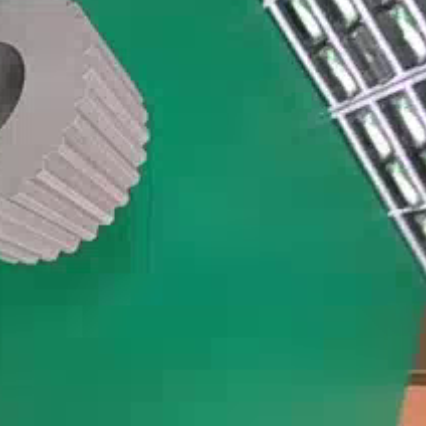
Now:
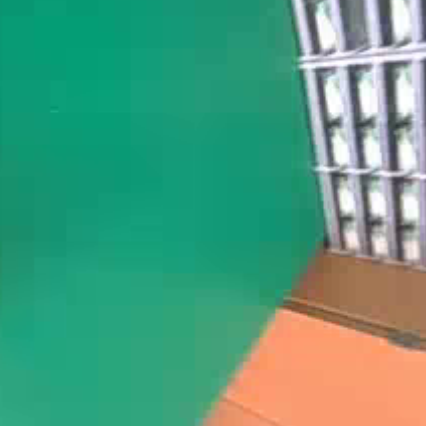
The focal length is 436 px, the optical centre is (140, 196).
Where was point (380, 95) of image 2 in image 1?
[425, 116]
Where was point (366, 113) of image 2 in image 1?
[418, 138]
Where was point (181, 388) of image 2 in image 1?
out of view
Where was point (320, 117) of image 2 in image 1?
[370, 159]
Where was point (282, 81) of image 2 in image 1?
[316, 136]
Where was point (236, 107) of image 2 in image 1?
[278, 163]
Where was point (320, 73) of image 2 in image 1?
[354, 116]
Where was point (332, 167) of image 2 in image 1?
[405, 208]
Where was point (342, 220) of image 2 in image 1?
out of view
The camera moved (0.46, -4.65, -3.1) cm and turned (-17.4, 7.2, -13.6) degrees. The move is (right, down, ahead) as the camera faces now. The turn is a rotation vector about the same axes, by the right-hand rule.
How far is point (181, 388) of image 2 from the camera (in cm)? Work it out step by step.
Same point in image 1: out of view, so can't triangulate
Estimated depth ~ 47.2 cm
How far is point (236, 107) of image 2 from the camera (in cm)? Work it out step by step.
Same point in image 1: (278, 163)
Lens distortion: small
Corrected for the turn = (278, 163) rotated by (17.4, -7.2, 13.6) degrees = (246, 56)
Shift in y = 56 - 107 = -51 px
Pixels from centre = 56 - 196 = -140 px
Depth = (focal length * move down - pixels from centre * move ahead) / shift = (436 * (-4.65) - (-140) * (-3.1)) / (-51) = (-2027.4 - 434) / (-51) = -2461.4 / (-51) = 48.3 cm
